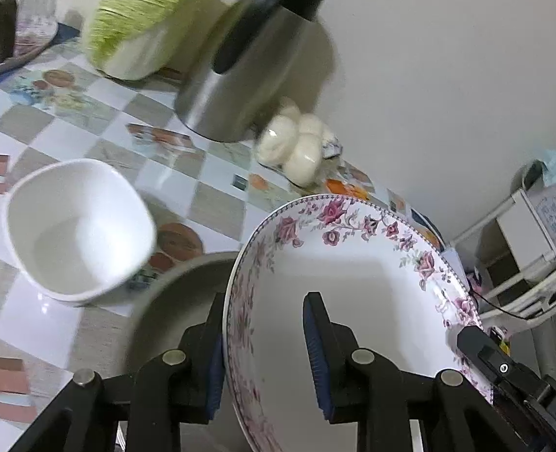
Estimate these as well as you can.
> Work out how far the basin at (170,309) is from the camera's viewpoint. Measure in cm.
19.2
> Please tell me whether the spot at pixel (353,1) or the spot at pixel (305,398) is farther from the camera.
spot at pixel (353,1)
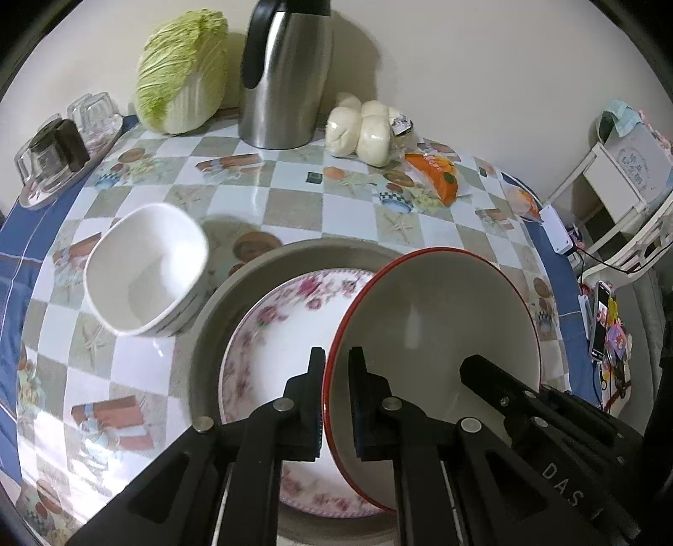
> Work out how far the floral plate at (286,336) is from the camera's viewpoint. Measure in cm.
18.8
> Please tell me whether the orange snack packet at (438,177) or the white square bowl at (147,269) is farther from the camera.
orange snack packet
